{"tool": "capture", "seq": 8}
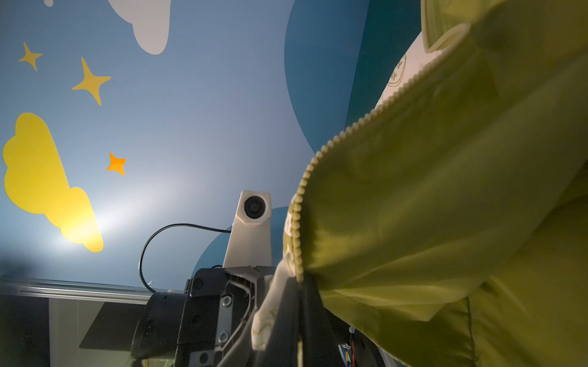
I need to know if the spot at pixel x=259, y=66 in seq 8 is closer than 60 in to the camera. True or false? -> True.
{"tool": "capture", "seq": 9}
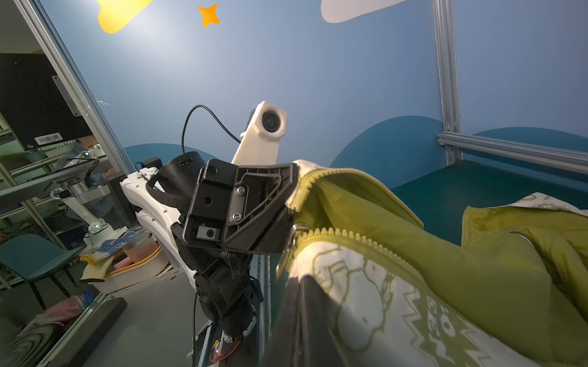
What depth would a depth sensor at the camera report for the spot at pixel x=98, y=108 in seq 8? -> Approx. 22.0 in.
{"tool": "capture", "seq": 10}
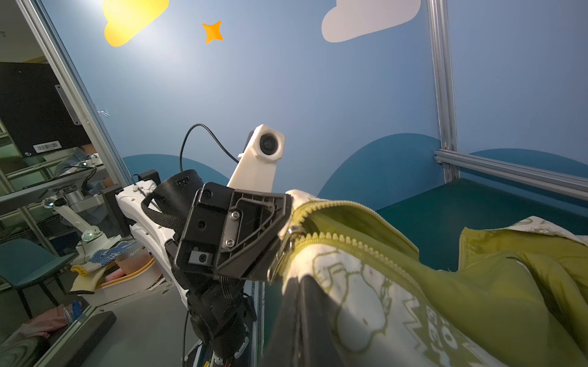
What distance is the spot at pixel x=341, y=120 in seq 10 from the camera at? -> Approx. 26.3 in.
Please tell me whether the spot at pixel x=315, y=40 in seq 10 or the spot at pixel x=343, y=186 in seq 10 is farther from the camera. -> The spot at pixel x=343, y=186 in seq 10.
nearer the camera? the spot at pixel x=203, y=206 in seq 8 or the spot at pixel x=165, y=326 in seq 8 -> The spot at pixel x=165, y=326 in seq 8.
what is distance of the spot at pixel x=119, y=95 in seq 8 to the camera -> Approx. 22.0 in.
